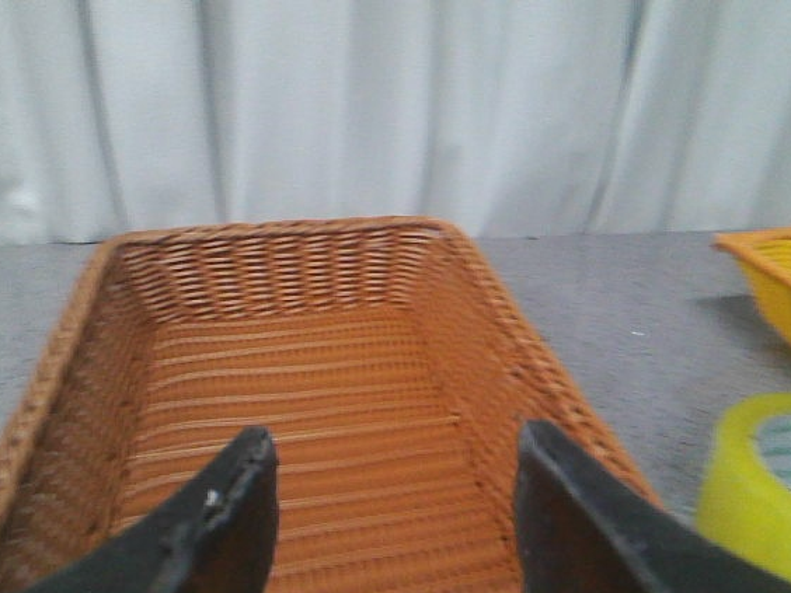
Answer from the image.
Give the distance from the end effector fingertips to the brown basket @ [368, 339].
My estimate: 34.5 cm.
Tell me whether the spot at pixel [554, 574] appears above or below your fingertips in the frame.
The spot at pixel [554, 574] appears below the fingertips in the frame.
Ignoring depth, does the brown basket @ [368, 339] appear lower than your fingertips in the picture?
No.
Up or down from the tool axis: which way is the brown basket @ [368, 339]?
You'd move down.
